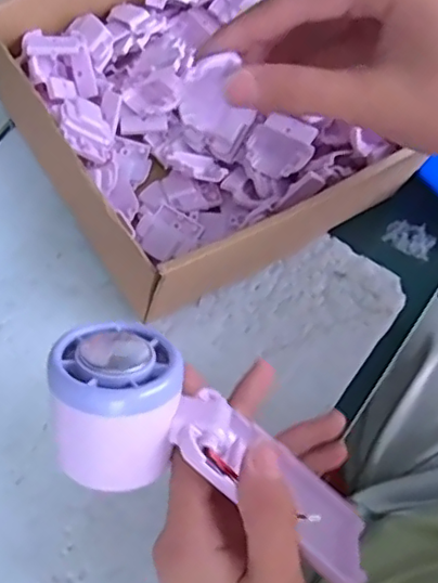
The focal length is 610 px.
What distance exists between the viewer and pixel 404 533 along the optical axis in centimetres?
47.6

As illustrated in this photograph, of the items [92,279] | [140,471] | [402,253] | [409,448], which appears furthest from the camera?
[409,448]

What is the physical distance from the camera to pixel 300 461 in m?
0.289

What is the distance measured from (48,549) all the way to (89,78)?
28.6 centimetres

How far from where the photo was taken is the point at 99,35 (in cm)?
39.1

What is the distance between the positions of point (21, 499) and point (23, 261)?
0.145 meters

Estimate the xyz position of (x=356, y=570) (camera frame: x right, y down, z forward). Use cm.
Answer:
(5.7, 12.1, 26.6)

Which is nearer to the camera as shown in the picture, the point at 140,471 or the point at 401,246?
the point at 140,471

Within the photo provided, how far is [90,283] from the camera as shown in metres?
0.373

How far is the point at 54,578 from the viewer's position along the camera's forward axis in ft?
1.016

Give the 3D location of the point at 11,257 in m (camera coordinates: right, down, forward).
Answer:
(-0.132, -0.021, 0.372)

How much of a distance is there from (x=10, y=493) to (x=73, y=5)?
306mm

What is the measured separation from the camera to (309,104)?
0.892 ft

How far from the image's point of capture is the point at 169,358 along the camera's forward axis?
25.4cm

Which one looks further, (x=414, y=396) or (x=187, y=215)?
(x=414, y=396)

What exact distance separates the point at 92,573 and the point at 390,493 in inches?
11.80

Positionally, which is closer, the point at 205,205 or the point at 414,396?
the point at 205,205

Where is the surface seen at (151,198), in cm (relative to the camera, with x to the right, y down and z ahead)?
(-4.5, -5.7, 38.9)

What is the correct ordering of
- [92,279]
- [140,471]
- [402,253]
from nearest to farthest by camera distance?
[140,471], [92,279], [402,253]

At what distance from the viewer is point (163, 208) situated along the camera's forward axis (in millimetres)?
381

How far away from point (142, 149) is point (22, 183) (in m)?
0.081

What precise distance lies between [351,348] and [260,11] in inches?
7.96

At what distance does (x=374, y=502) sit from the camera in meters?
0.525
